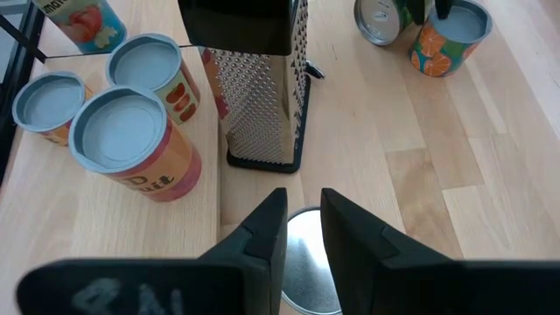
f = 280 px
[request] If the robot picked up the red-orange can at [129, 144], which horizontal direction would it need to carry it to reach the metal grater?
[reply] Right.
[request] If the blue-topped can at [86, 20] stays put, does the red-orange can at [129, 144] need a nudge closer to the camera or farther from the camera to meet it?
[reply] Farther.
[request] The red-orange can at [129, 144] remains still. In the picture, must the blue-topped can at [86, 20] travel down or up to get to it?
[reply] Down.
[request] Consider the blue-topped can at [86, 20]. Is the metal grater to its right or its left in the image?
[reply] Right.
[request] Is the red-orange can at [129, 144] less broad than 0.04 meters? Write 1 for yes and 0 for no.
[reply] 0
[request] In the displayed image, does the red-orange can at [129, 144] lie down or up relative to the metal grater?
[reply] Down.
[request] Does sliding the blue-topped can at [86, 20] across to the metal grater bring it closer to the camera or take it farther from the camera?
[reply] Closer.
